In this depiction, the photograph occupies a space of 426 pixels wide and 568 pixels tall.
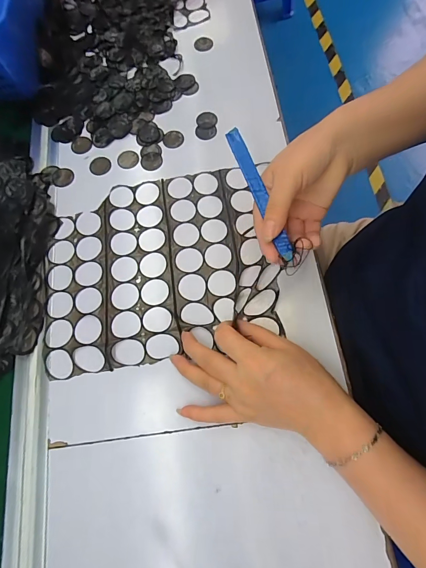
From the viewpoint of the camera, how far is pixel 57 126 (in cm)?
44.8

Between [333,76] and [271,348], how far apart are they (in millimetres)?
1525

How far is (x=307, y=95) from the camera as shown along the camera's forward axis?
1.36 m

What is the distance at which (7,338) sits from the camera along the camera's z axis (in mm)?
343

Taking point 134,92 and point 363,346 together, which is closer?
point 363,346

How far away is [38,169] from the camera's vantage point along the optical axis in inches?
17.02

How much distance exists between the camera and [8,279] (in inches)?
13.93

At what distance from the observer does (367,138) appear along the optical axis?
30.8 centimetres

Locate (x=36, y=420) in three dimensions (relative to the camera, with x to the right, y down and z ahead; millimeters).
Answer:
(-179, 139, 336)

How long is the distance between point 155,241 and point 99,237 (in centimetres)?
6.8

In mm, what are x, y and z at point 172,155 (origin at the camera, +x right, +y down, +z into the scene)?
(-53, -167, 429)

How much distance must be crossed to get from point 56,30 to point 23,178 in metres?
0.28

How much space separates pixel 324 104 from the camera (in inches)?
52.61

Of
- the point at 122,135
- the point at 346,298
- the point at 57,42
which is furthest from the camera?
the point at 57,42

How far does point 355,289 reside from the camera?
0.32 metres

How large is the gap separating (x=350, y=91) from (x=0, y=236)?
4.835 ft

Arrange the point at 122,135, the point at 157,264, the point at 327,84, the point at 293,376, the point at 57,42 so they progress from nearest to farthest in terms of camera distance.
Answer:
the point at 293,376 → the point at 157,264 → the point at 122,135 → the point at 57,42 → the point at 327,84

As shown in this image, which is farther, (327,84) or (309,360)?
(327,84)

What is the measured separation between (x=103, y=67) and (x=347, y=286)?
0.46 metres

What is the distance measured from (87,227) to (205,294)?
167mm

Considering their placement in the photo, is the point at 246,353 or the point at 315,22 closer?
the point at 246,353

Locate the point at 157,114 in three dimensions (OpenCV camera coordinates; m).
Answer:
(-0.075, -0.230, 0.450)

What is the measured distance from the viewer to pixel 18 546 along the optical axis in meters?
0.30
